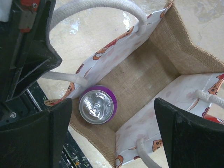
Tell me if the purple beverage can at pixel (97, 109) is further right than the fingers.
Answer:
no
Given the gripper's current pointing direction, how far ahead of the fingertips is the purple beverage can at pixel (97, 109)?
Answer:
2 cm
